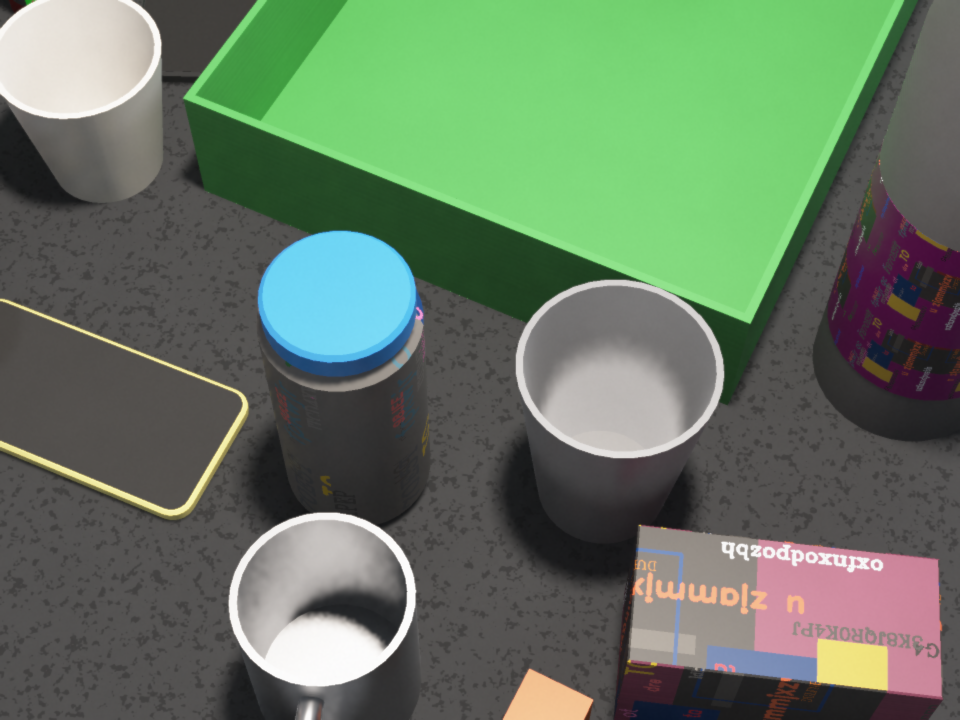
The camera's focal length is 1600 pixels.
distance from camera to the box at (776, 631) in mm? 647 mm.
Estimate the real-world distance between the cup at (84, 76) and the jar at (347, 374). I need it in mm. 314 mm.
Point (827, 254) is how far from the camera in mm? 836 mm.
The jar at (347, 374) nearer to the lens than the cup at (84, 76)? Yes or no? Yes.
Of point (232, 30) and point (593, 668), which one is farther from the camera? Point (232, 30).
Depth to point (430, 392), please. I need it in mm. 792 mm.
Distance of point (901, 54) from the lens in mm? 908 mm.
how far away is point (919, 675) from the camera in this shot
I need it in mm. 638 mm.
